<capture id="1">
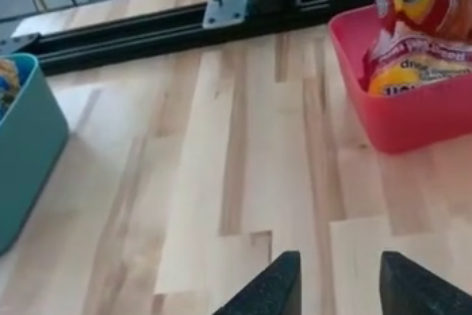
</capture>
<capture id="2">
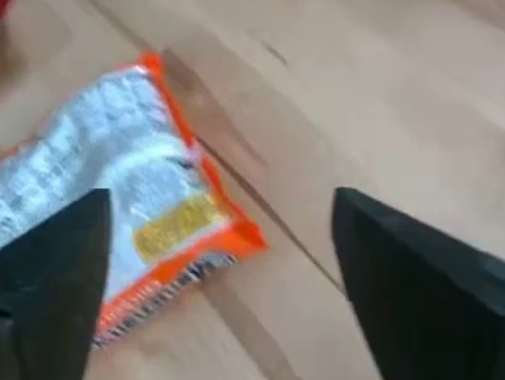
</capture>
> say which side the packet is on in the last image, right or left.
left
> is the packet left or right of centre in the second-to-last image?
right
